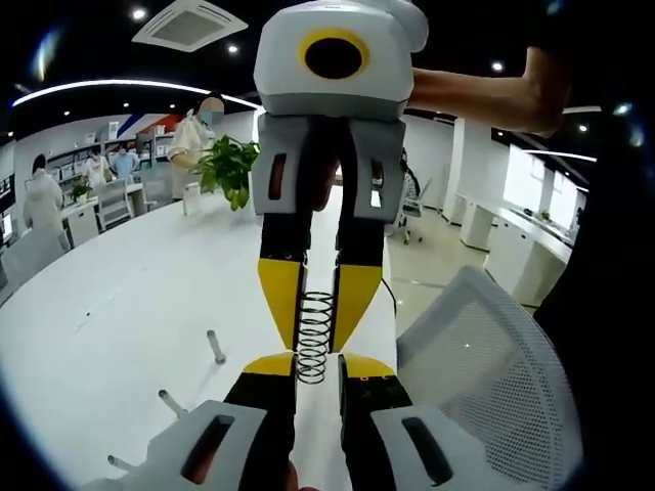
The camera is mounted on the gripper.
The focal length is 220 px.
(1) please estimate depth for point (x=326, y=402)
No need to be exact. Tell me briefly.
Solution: Estimated at 22 centimeters.
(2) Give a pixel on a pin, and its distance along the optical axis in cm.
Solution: (x=217, y=346), 24 centimeters
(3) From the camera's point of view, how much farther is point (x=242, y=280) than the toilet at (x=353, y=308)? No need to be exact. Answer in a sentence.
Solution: I don't see the toilet anywhere in the frame.
